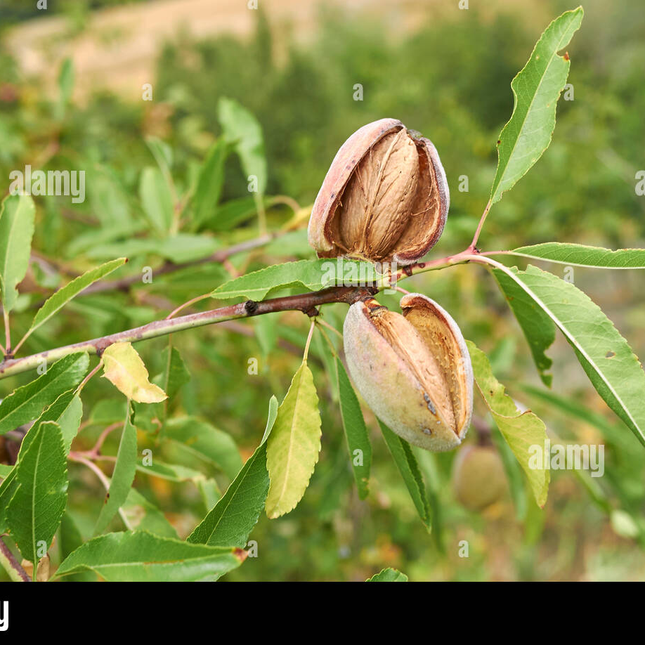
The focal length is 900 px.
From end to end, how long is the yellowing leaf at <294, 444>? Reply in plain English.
The actual length of the yellowing leaf at <294, 444> is close to 3.7 centimeters.
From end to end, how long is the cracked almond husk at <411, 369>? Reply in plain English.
The actual length of the cracked almond husk at <411, 369> is close to 4.0 centimeters.
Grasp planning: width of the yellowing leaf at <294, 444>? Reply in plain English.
For the yellowing leaf at <294, 444>, the width is 1.3 centimeters.
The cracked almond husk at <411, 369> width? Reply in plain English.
The breadth of the cracked almond husk at <411, 369> is about 2.7 centimeters.
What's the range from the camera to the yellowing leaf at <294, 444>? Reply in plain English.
Looking through the camera, the yellowing leaf at <294, 444> is about 22.0 centimeters away.
